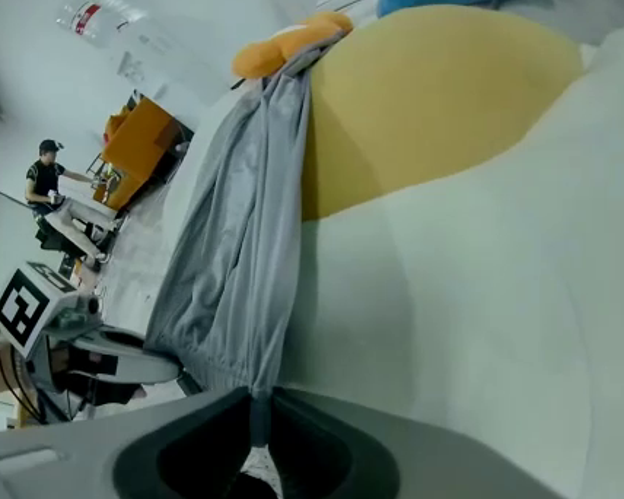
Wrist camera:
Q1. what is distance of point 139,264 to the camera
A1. 108.2 centimetres

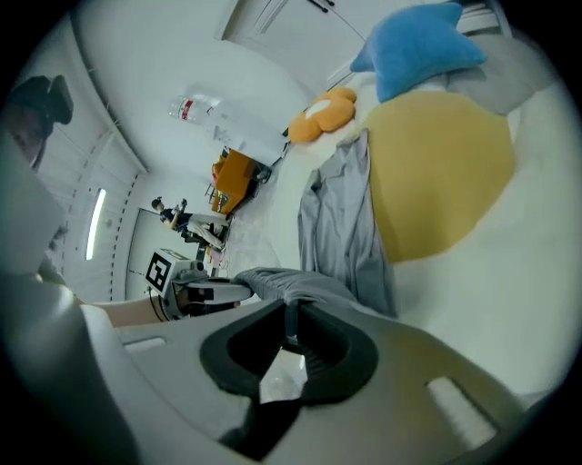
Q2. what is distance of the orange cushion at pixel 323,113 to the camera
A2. 34.5 centimetres

